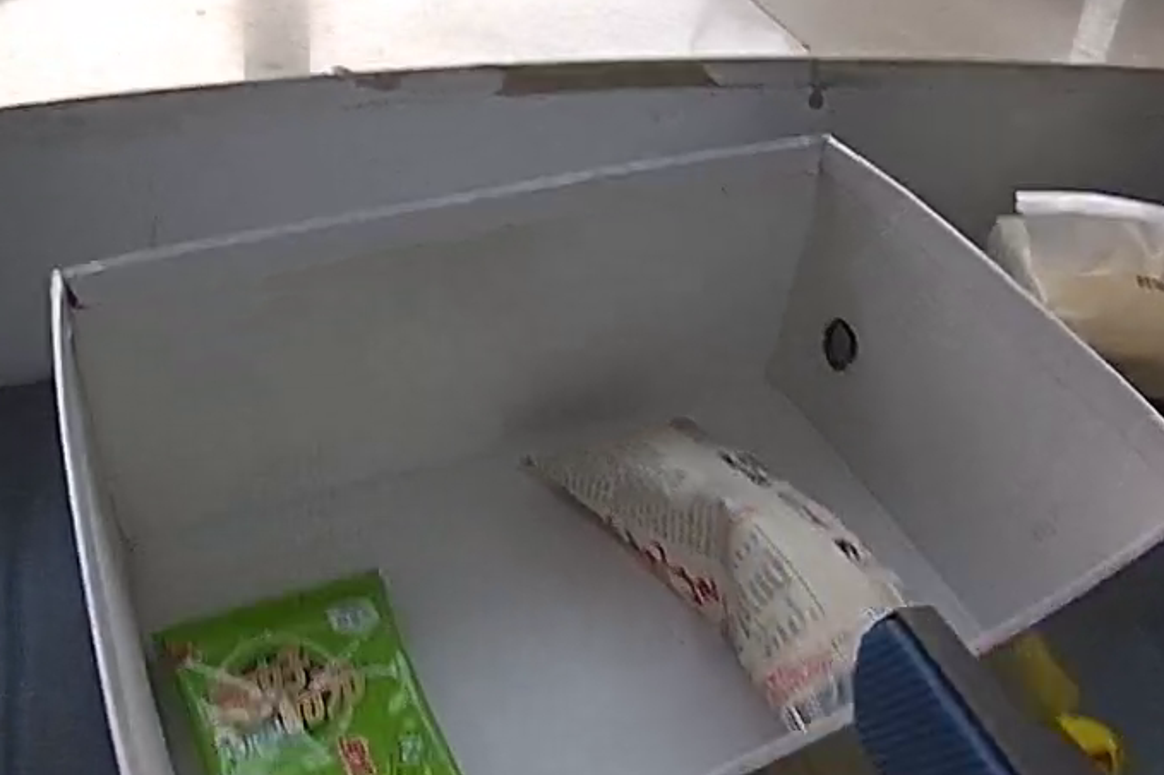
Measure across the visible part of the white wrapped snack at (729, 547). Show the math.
True span: about 5.1 cm
Endpoints: (680, 596), (792, 487)
Apparent span = sqrt((792 - 680)^2 + (596 - 487)^2) = 156 px
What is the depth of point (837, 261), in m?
0.390
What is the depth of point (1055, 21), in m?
0.499
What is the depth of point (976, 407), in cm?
33.1
